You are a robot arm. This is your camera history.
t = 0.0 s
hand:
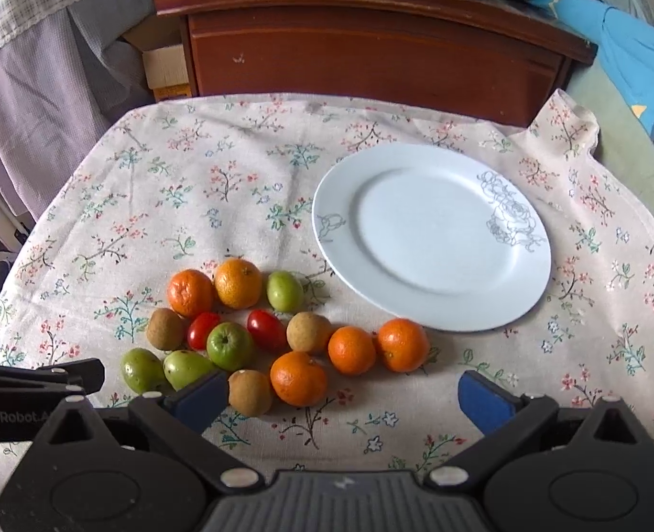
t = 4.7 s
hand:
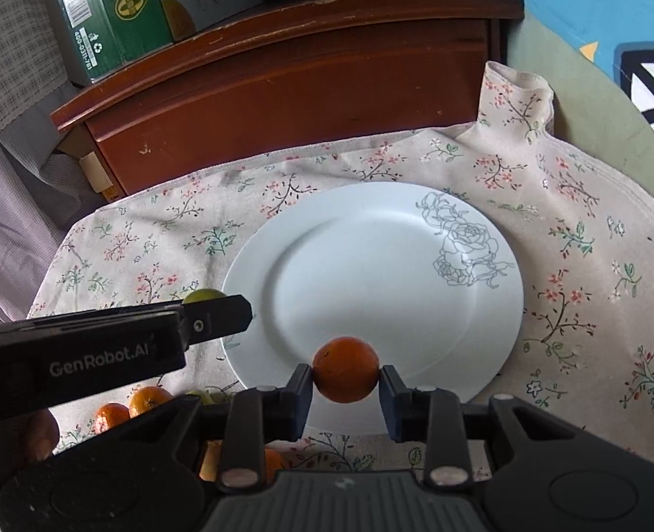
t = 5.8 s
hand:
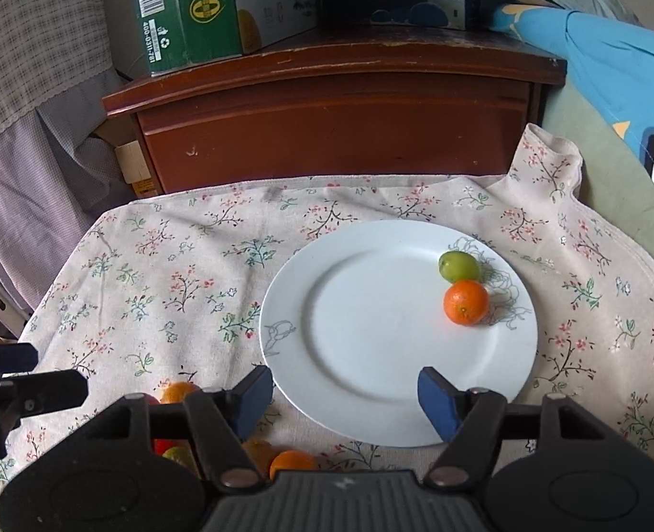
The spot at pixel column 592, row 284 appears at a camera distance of 9.8 in.
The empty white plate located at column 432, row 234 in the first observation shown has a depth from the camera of 11.1 in.
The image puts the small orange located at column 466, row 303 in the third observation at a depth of 9.2 in.
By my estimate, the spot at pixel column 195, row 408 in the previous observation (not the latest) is 3.3 in from the camera.
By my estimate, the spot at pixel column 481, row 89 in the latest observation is 11.8 in from the camera.
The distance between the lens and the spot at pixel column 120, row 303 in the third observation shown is 12.4 in.
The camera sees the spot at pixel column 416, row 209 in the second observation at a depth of 10.8 in.
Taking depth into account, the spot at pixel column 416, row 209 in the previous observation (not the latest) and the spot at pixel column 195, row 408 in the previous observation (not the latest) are 9.2 in apart.
